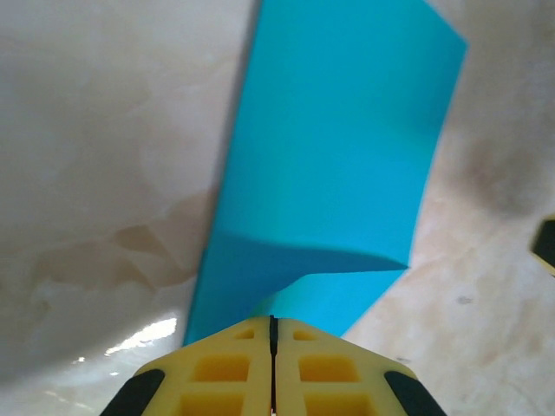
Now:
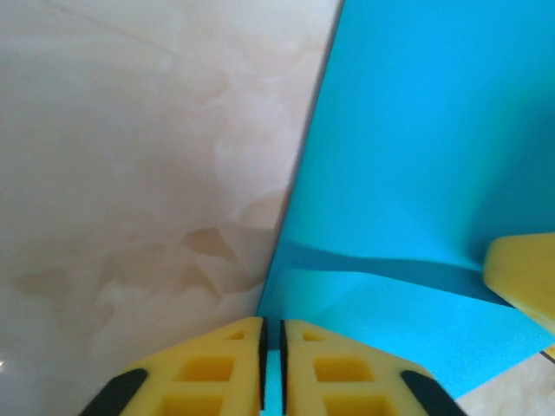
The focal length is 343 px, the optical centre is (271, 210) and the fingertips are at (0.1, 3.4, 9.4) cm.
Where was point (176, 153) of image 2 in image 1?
[102, 158]
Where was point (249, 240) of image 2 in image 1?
[179, 236]
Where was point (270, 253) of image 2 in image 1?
[202, 247]
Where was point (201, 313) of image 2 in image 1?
[136, 306]
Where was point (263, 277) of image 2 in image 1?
[196, 270]
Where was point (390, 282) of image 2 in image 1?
[325, 270]
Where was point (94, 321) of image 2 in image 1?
[29, 318]
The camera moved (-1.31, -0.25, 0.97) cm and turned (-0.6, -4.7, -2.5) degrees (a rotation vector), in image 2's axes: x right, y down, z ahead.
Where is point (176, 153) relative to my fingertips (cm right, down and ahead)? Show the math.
Match in image 1: (102, 158)
Lens distortion: small
Without the rotation = (102, 158) rotated by (0.6, 4.7, 2.5) degrees = (138, 150)
Shift in x = 138 − 176 = -38 px
Pixels from centre = 138 − 271 = -133 px
Depth = (focal length × move right − pixels from centre × move ahead) ÷ shift = (343 × (-1.31) − (-133) × 0.97) ÷ (-38) = (-449.33 − (-129.01)) ÷ (-38) = -320.32 ÷ (-38) = 8.4 cm
Right of the camera = (x − centre x) × depth ÷ focal length = (176 − 271) × 8.4 ÷ 343 = -2.3 cm
Down from the camera = (y − centre y) × depth ÷ focal length = (153 − 210) × 8.4 ÷ 343 = -1.4 cm
From the fingertips = (right, down, depth) − fingertips = (-2.3, -1.4, 8.4) − (0.1, 3.4, 9.4) = (-2.4, -4.8, -1.0) cm
Would closing now pinch that exact spot? no
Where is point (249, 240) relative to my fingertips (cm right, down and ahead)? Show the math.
Match in image 1: (179, 236)
Lens distortion: small
Without the rotation = (179, 236) rotated by (0.6, 4.7, 2.5) degrees = (208, 229)
Shift in x = 208 − 249 = -41 px
Pixels from centre = 208 − 271 = -63 px
Depth = (focal length × move right − pixels from centre × move ahead) ÷ shift = (343 × (-1.31) − (-63) × 0.97) ÷ (-41) = (-449.33 − (-61.11)) ÷ (-41) = -388.22 ÷ (-41) = 9.5 cm
Right of the camera = (x − centre x) × depth ÷ focal length = (249 − 271) × 9.5 ÷ 343 = -0.6 cm
Down from the camera = (y − centre y) × depth ÷ focal length = (240 − 210) × 9.5 ÷ 343 = 0.8 cm
From the fingertips = (right, down, depth) − fingertips = (-0.6, 0.8, 9.5) − (0.1, 3.4, 9.4) = (-0.7, -2.6, 0.1) cm
Would closing now pinch that exact spot? no
